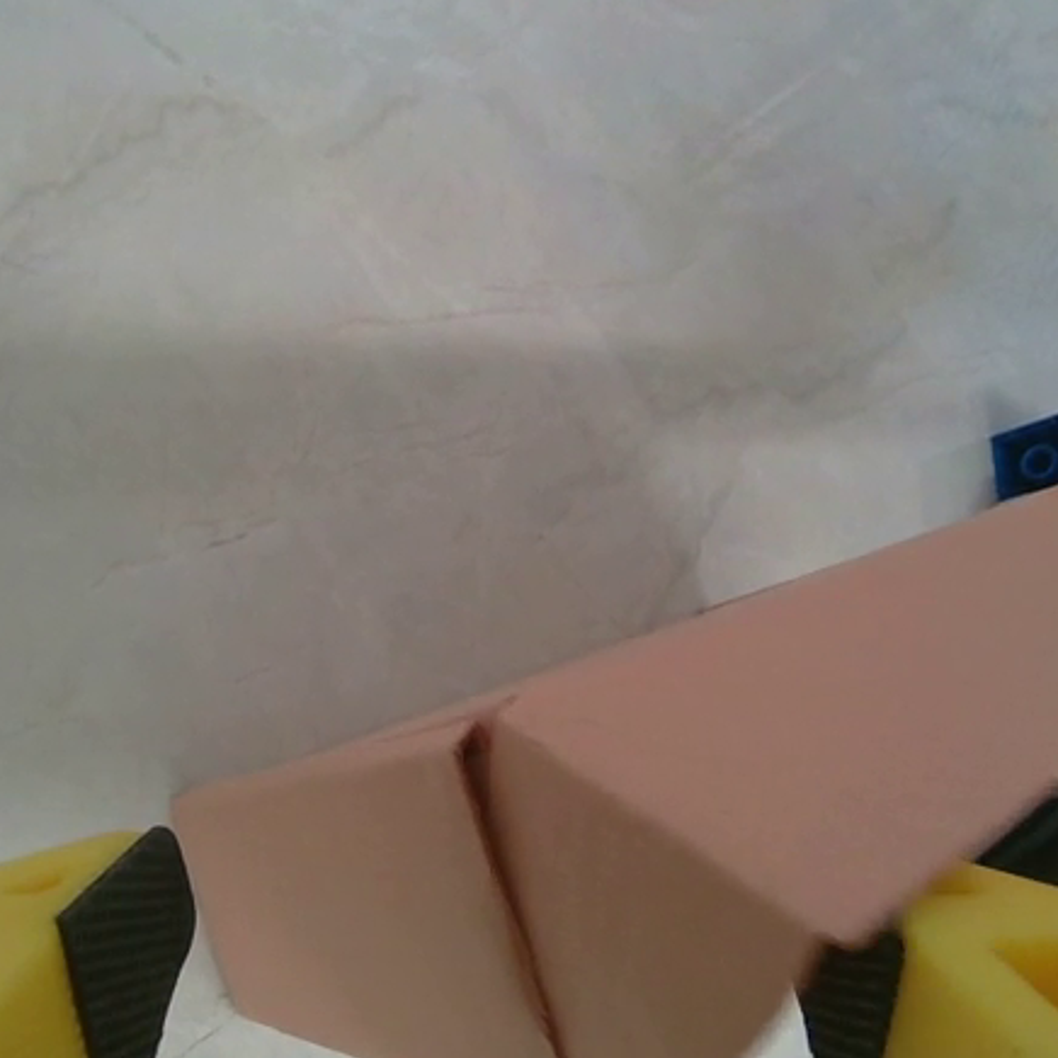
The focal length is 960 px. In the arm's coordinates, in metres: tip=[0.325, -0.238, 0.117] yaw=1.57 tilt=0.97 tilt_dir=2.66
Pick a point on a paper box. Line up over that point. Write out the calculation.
Paper box: pixel (758, 789)
Where the gripper would land: (484, 885)
Offset right in the image ≈ 0.012 m
Offset up in the image ≈ 0.007 m
Image right, in the arm's axes = (cos(yaw), sin(yaw)) = (cos(1.57), sin(1.57)) = (0.001, 1.000)
Image up, in the arm's axes = (-sin(yaw), cos(yaw)) = (-1.000, 0.001)
Move = offset right * image right + offset up * image up = 0.012 * (0.001, 1.000) + 0.007 * (-1.000, 0.001) = (-0.007, 0.012) m
New position = tip + move = (0.325, -0.238) + (-0.007, 0.012) = (0.318, -0.226) m
Length of the move = sqrt((-0.007)^2 + 0.012^2) = 0.014 m
Lined up before moving (within 0.02 m)? 0.014 < 0.02, so yes
